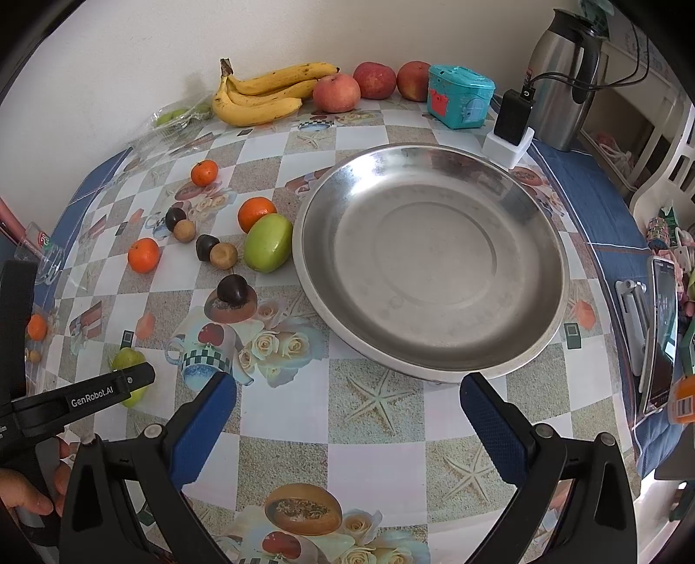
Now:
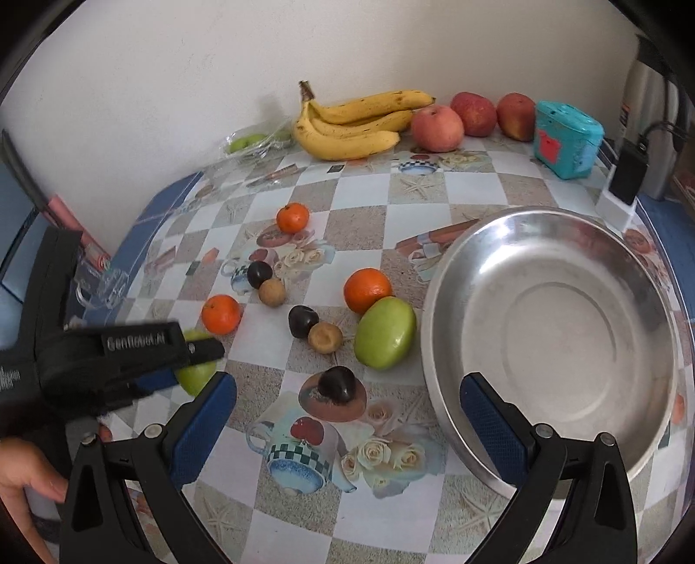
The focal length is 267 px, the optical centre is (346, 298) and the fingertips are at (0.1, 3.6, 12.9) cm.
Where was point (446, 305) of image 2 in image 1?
[318, 218]
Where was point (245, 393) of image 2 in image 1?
[163, 316]
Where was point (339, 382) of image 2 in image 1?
[232, 286]
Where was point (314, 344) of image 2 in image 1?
[214, 260]
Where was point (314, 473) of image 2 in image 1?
[218, 371]
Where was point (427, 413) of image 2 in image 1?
[307, 306]
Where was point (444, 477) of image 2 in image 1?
[329, 362]
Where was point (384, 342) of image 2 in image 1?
[263, 245]
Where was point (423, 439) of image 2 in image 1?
[305, 328]
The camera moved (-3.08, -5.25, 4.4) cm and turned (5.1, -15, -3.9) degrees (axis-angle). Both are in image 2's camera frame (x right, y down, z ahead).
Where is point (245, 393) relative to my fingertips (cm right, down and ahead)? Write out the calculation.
Same point in image 1: (163, 316)
Lens distortion: too large to triangulate
Estimated depth: about 20.5 cm
Right of the camera: about -8.6 cm
Down from the camera: about 8.1 cm
Offset = (right, down, depth) - fingertips = (-8.6, 8.1, 20.5) - (0.1, 3.6, 12.9) = (-8.7, 4.5, 7.6) cm
Would closing now pinch that exact spot? no
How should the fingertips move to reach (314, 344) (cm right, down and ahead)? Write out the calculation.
Same point in image 1: (214, 260)
Lens distortion: too large to triangulate
Estimated depth: about 19.1 cm
Right of the camera = (x - centre x) * depth / focal length = (314 - 346) * 19.1 / 267 = -2.3 cm
Down from the camera = (y - centre y) * depth / focal length = (344 - 298) * 19.1 / 267 = 3.3 cm
Offset = (right, down, depth) - fingertips = (-2.3, 3.3, 19.1) - (0.1, 3.6, 12.9) = (-2.4, -0.3, 6.2) cm
Would closing now pinch that exact spot? no
